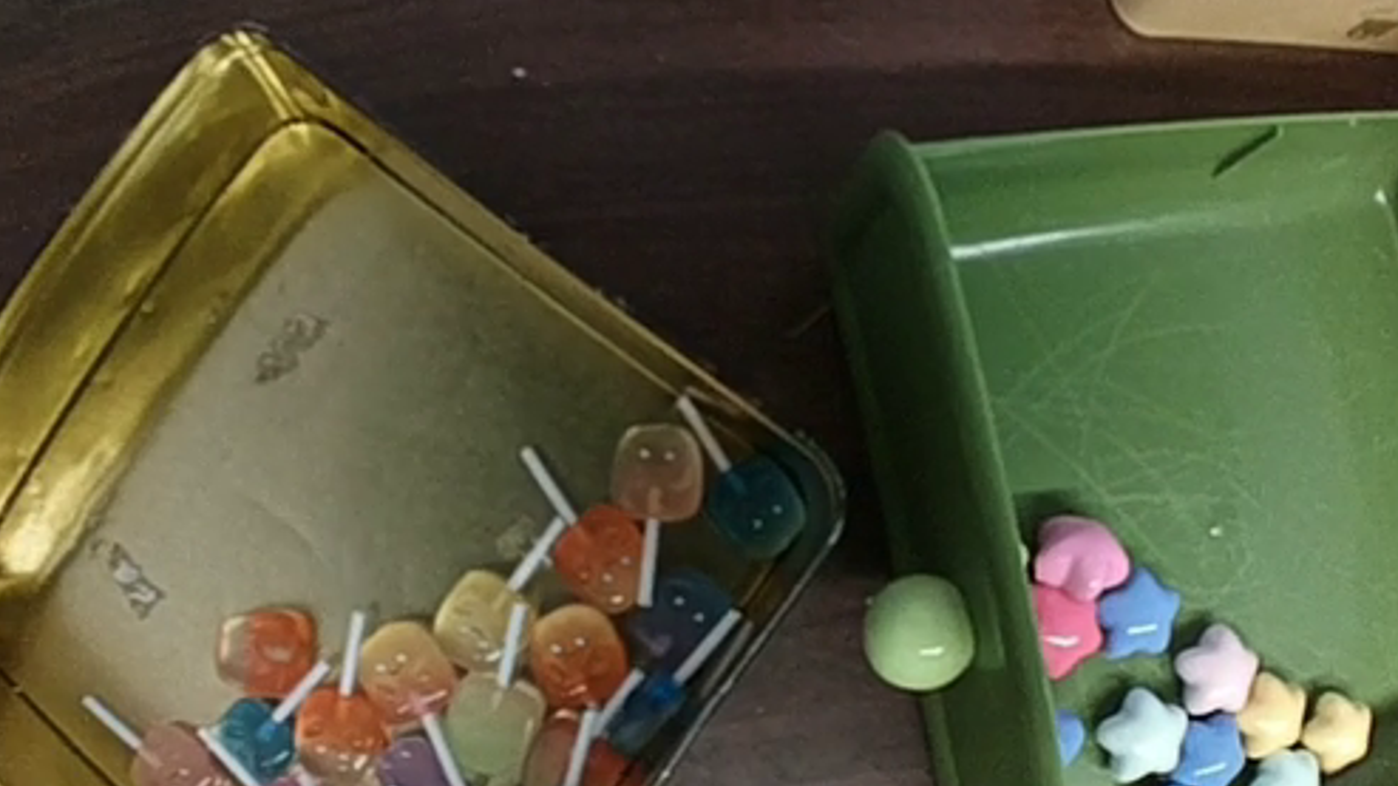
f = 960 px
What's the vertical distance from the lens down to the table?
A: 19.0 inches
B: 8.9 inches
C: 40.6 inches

B

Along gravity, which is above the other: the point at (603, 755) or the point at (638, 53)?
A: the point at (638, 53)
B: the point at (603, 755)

B

